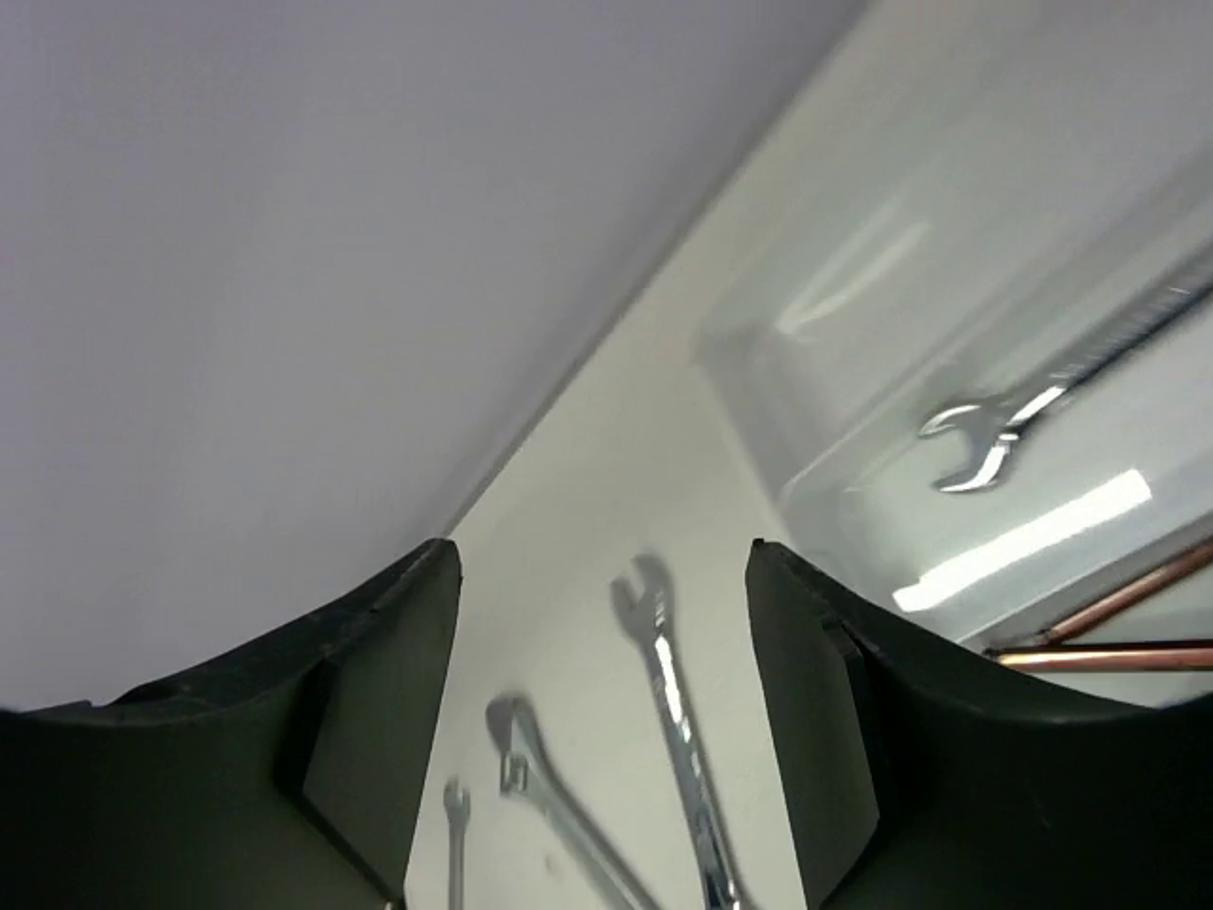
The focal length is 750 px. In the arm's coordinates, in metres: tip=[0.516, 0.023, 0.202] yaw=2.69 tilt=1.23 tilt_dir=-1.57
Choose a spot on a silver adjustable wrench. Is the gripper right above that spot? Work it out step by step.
Silver adjustable wrench: pixel (552, 795)
Spot straight below the gripper: (1026, 559)
Offset right in the picture ≈ -0.305 m
Offset up in the picture ≈ -0.147 m
Picture right, in the arm's axes = (cos(yaw), sin(yaw)) = (cos(2.69), sin(2.69)) = (-0.900, 0.436)
Picture up, in the arm's axes = (-sin(yaw), cos(yaw)) = (-0.436, -0.900)
Move = offset right × picture right + offset up × picture up = -0.305 × (-0.900, 0.436) + (-0.147) × (-0.436, -0.900) = (0.339, -0.001) m
New position = tip + move = (0.516, 0.023) + (0.339, -0.001) = (0.855, 0.022) m
Length of the move = √(0.339² + (-0.001)²) = 0.339 m
Lined up (within 0.02 m)? 0.339 ≥ 0.02, so no
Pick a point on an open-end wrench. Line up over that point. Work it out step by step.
Open-end wrench: pixel (671, 721)
Spot straight below the gripper: (1026, 559)
Offset right in the picture ≈ -0.193 m
Offset up in the picture ≈ -0.085 m
Picture right, in the arm's axes = (cos(yaw), sin(yaw)) = (cos(2.69), sin(2.69)) = (-0.900, 0.436)
Picture up, in the arm's axes = (-sin(yaw), cos(yaw)) = (-0.436, -0.900)
Move = offset right × picture right + offset up × picture up = -0.193 × (-0.900, 0.436) + (-0.085) × (-0.436, -0.900) = (0.211, -0.008) m
New position = tip + move = (0.516, 0.023) + (0.211, -0.008) = (0.727, 0.015) m
Length of the move = √(0.211² + (-0.008)²) = 0.211 m
Already lined up (within 0.02 m)? 0.211 ≥ 0.02, so no
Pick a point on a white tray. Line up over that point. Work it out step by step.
White tray: pixel (855, 380)
Spot straight below the gripper: (1026, 559)
Offset right in the picture ≈ -0.065 m
Offset up in the picture ≈ 0.079 m
Picture right, in the arm's axes = (cos(yaw), sin(yaw)) = (cos(2.69), sin(2.69)) = (-0.900, 0.436)
Picture up, in the arm's axes = (-sin(yaw), cos(yaw)) = (-0.436, -0.900)
Move = offset right × picture right + offset up × picture up = -0.065 × (-0.900, 0.436) + 0.079 × (-0.436, -0.900) = (0.024, -0.099) m
New position = tip + move = (0.516, 0.023) + (0.024, -0.099) = (0.540, -0.076) m
Length of the move = √(0.024² + (-0.099)²) = 0.102 m
Already lined up (within 0.02 m)? 0.102 ≥ 0.02, so no
